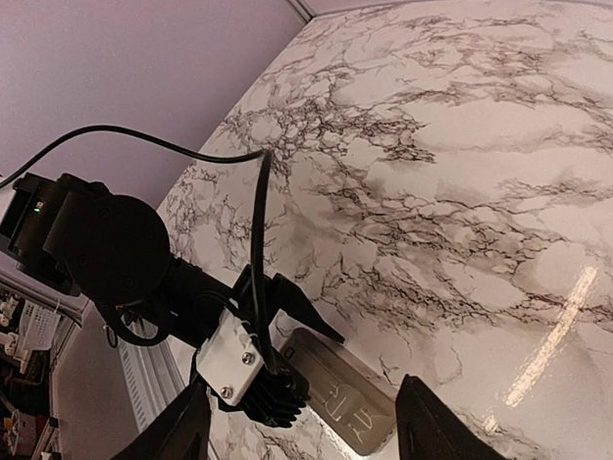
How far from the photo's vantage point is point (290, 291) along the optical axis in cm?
24.1

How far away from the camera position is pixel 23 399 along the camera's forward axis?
6.875 ft

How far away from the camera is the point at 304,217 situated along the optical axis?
0.399 meters

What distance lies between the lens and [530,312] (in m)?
0.202

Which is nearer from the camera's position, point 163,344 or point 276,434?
point 276,434

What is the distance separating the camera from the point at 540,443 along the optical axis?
153mm

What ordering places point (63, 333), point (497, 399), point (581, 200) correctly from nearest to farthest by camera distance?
point (497, 399), point (581, 200), point (63, 333)

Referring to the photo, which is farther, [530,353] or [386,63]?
[386,63]

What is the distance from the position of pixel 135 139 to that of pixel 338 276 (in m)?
0.621

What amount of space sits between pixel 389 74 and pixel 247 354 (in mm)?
413

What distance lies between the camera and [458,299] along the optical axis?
0.243 meters

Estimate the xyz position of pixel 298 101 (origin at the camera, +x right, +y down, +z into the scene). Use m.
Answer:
(-0.013, -0.219, 0.549)

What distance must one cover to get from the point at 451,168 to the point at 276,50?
699 mm

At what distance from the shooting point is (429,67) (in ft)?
1.285

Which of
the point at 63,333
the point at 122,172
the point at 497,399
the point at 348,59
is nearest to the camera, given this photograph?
the point at 497,399

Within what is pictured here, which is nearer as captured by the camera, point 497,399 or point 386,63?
point 497,399

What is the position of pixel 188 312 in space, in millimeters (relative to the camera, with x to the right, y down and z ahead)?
(-82, 58, 222)

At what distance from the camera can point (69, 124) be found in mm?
598

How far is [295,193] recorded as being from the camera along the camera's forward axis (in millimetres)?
430

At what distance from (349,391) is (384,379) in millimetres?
31

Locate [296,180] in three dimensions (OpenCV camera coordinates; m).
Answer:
(-0.013, -0.064, 0.441)

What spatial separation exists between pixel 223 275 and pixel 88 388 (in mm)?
451

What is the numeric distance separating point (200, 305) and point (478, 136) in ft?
0.962
